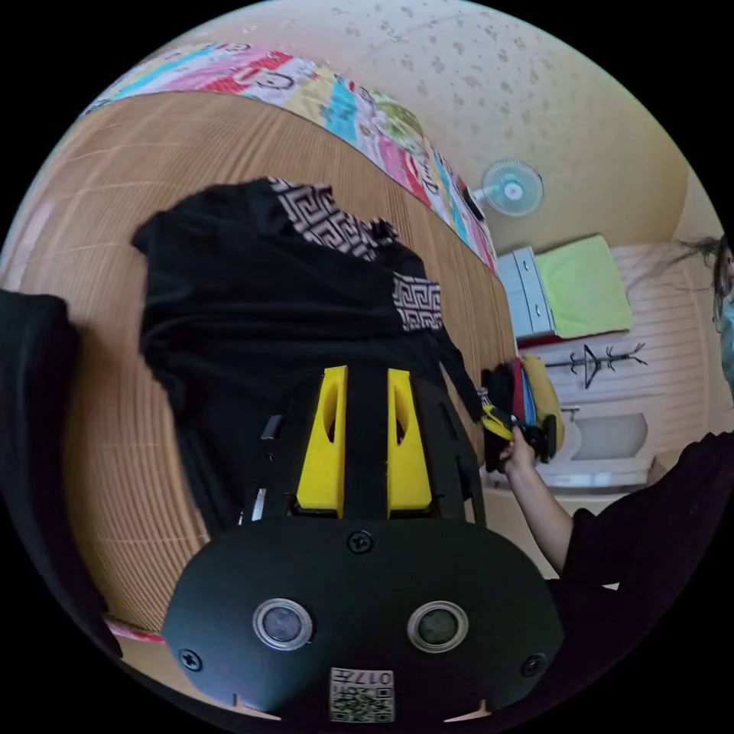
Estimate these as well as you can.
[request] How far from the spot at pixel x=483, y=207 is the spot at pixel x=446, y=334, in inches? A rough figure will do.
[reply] Best guess: 48 inches.
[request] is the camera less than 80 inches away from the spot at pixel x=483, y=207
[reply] Yes.
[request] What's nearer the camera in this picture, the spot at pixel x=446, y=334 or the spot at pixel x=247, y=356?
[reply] That would be the spot at pixel x=247, y=356.
